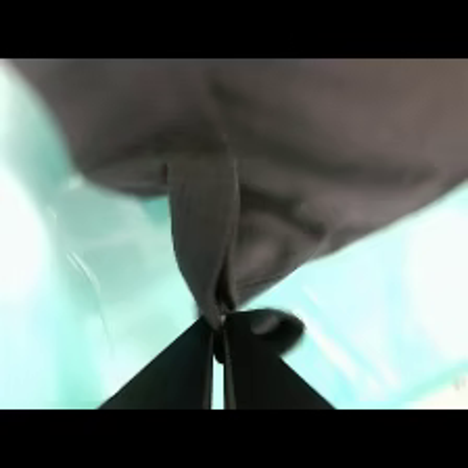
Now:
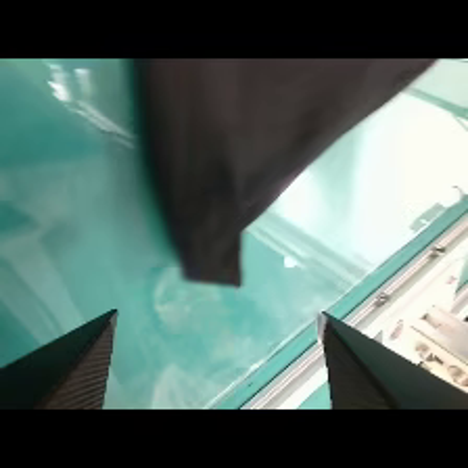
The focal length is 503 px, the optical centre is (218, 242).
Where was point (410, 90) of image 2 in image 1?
[361, 244]
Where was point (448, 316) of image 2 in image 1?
out of view
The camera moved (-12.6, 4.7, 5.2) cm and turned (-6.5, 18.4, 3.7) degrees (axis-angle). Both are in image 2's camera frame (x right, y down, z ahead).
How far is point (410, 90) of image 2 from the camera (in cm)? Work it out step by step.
Match in image 1: (361, 244)
Lens distortion: small
Without the rotation = (361, 244) rotated by (6.5, -18.4, -3.7) degrees = (194, 183)
Disparity in x = 194 - 410 = -216 px
Pixels from centre = 194 - 218 = -24 px
Depth = (focal length * move right - pixels from centre * move ahead) / disparity = (503 * (-12.6) - (-24) * 5.2) / (-216) = (-6337.8 - (-124.8)) / (-216) = -6213 / (-216) = 28.8 cm
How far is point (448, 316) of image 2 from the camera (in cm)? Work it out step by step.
Match in image 1: out of view, so can't triangulate
Estimated depth ~ 44.6 cm
